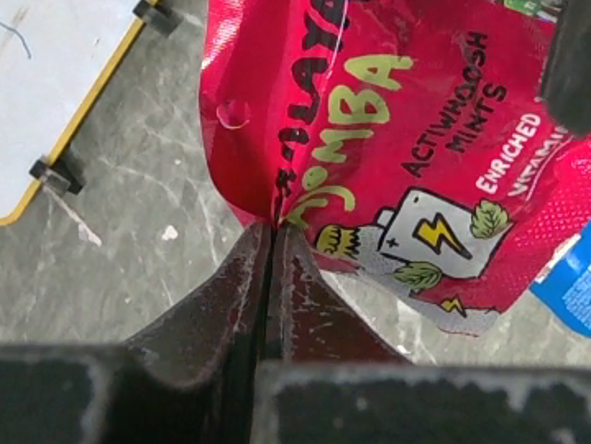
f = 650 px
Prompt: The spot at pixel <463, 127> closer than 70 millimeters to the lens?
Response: No

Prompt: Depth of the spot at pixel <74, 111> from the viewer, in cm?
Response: 48.5 centimeters

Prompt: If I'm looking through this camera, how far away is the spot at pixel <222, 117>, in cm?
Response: 14.2 centimeters

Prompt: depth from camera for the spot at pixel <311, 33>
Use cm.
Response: 12.2 centimeters

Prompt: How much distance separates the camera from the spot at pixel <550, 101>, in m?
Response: 0.106 meters

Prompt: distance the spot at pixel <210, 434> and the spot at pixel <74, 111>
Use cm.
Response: 46.8 centimeters

